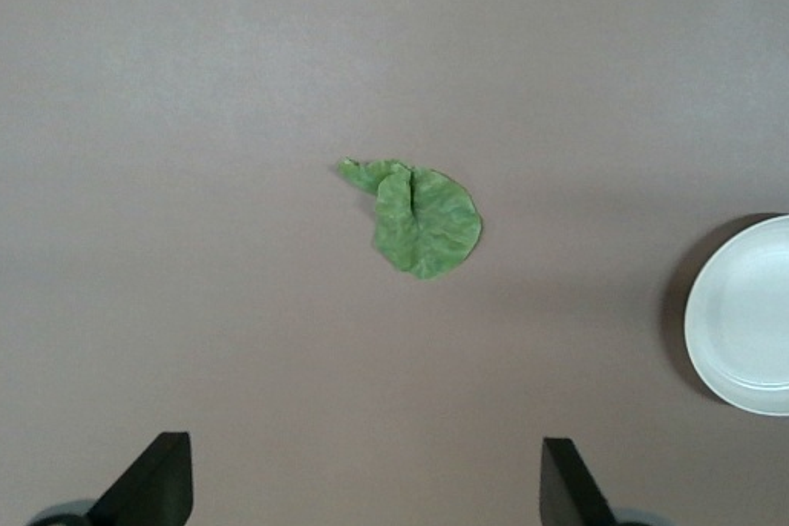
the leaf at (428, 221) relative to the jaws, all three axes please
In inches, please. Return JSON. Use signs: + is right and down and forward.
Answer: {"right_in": 1.3, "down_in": -1.8, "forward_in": 16.2}
